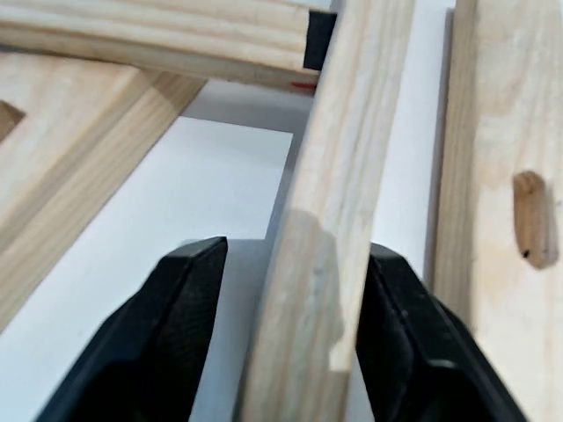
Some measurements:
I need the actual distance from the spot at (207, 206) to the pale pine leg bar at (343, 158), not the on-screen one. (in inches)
~2.3 inches
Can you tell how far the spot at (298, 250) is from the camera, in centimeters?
The camera is 6.7 centimeters from the spot at (298, 250).
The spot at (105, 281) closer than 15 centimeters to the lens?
Yep.
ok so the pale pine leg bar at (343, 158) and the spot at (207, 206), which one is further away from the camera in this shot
Probably the spot at (207, 206).
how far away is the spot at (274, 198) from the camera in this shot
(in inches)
The spot at (274, 198) sits about 4.3 inches away.
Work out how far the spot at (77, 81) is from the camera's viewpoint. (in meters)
0.091 meters.
